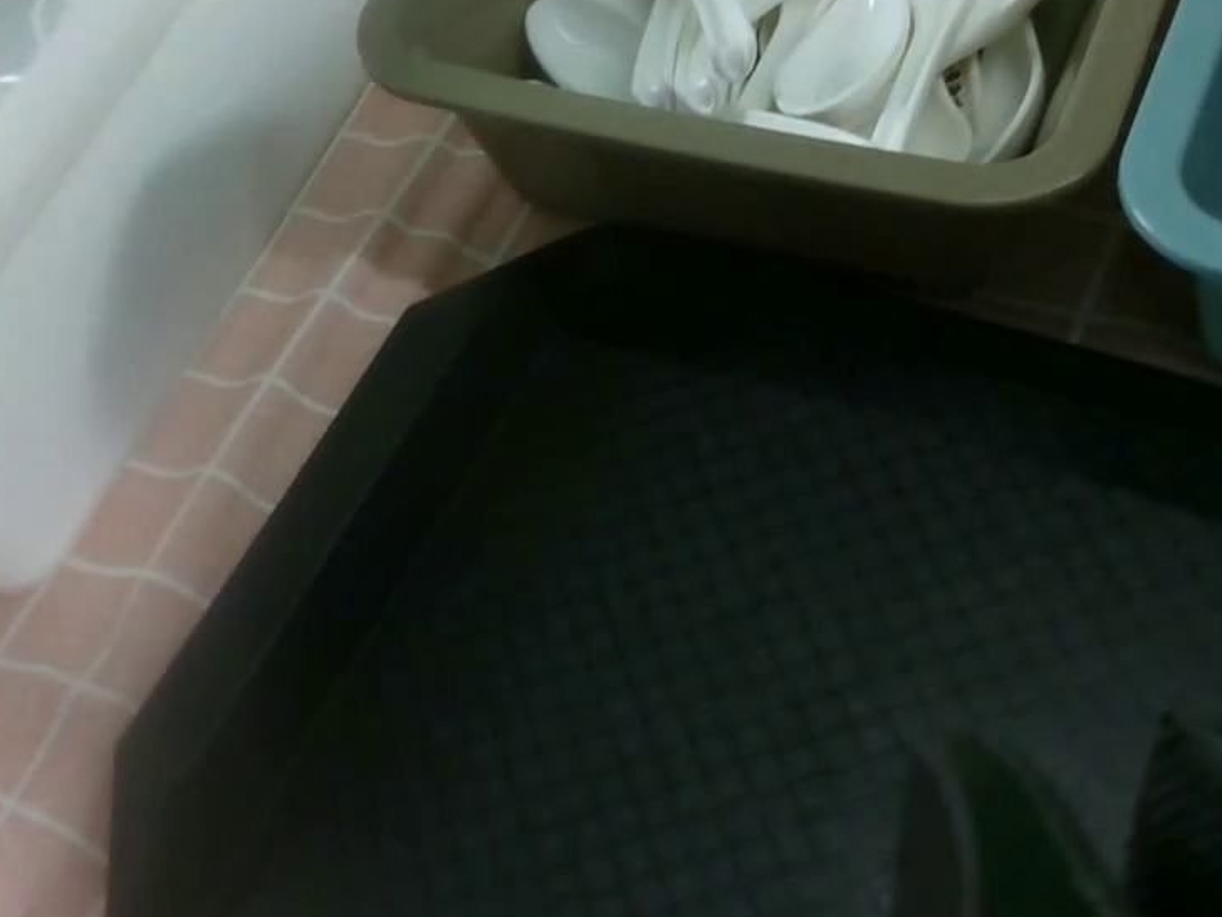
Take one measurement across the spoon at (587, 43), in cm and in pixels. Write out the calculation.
True size ≈ 3.9 cm
Edges: (526, 32), (636, 53)
Size in the image = √((636 − 526)² + (53 − 32)²) = 112 px
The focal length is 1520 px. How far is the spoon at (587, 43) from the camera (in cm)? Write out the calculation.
Distance from the camera = focal length × true size / size in the image = 1520 × 3.9 / 112 = 52.9 cm
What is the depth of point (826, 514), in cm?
45.7
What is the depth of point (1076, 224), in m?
0.50
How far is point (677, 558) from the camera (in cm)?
46.0
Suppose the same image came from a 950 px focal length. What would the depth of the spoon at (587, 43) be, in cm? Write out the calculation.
Distance from the camera = focal length × true size / size in the image = 950 × 3.9 / 112 = 33.1 cm
